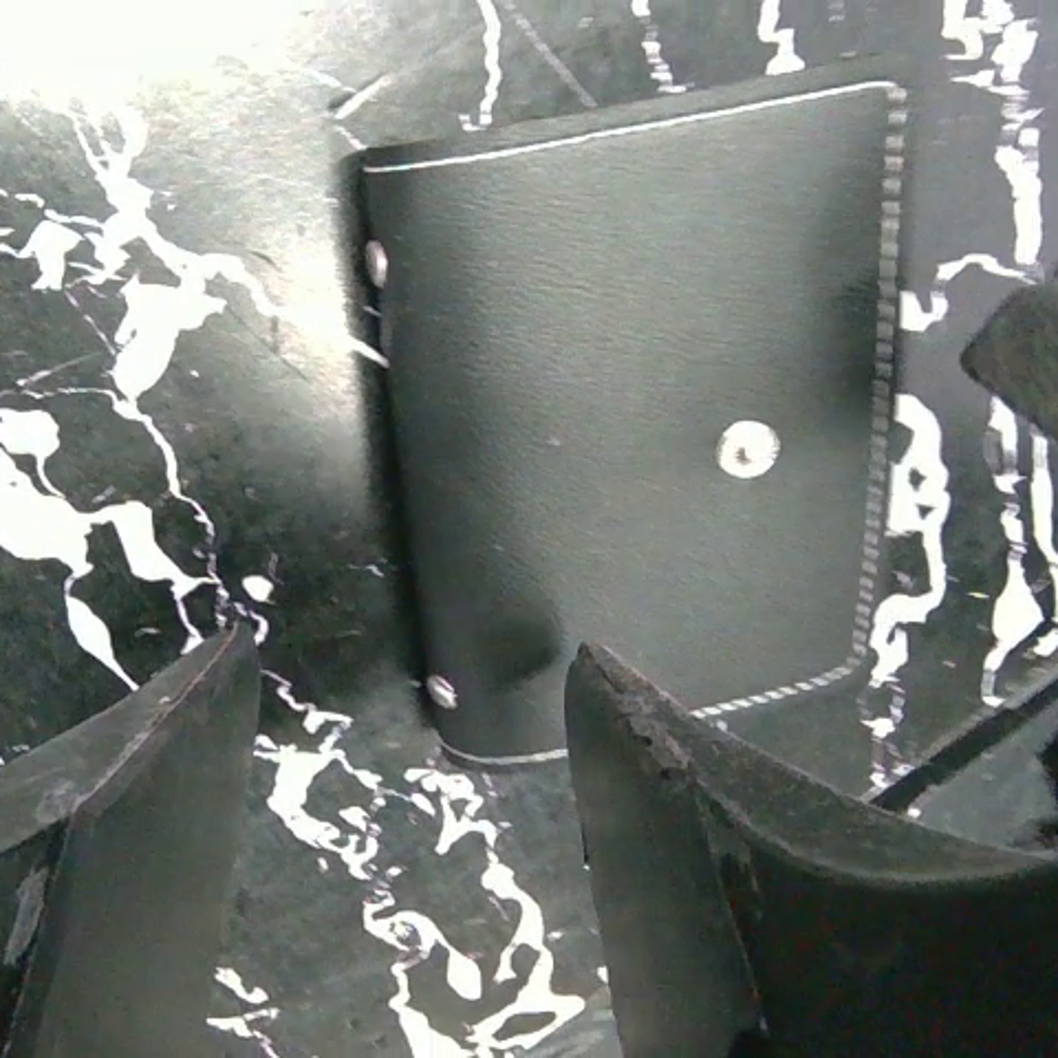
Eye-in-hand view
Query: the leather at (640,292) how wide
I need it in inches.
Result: It measures about 3.3 inches.
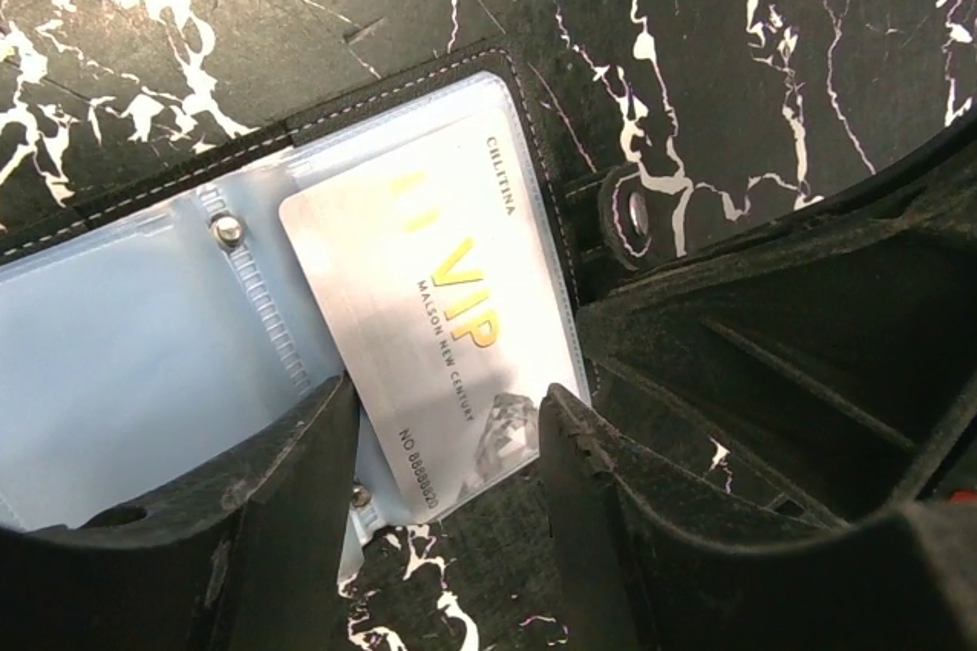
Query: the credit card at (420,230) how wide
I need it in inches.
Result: It measures about 2.2 inches.
